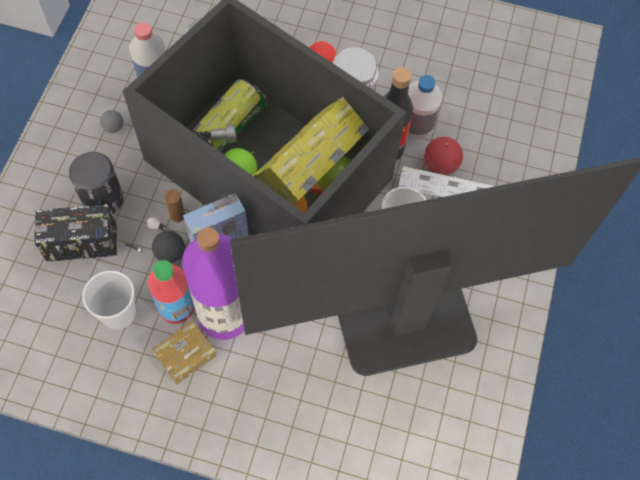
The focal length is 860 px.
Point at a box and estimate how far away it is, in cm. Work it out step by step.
Position in the image: (312, 151)
Edge pixels: (296, 134), (328, 168)
Size in the image = √((328 - 296)² + (168 - 134)²) = 47 px
Real size ≈ 7.7 cm
Depth = focal length × real size / size in the image = 860 × 7.7 / 47 = 140.9 cm
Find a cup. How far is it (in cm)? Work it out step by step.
Position in the image: (110, 299)
Edge pixels: (108, 271), (108, 326)
Size in the image = 326 - 271 = 55 px
Real size ≈ 8.9 cm
Depth = focal length × real size / size in the image = 860 × 8.9 / 55 = 139.2 cm
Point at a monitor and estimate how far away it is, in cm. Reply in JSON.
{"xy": [419, 263], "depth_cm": 120.6}
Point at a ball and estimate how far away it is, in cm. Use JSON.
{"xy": [111, 121], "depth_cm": 157.4}
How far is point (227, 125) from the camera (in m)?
1.48
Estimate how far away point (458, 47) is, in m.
1.72
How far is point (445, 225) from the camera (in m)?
1.14
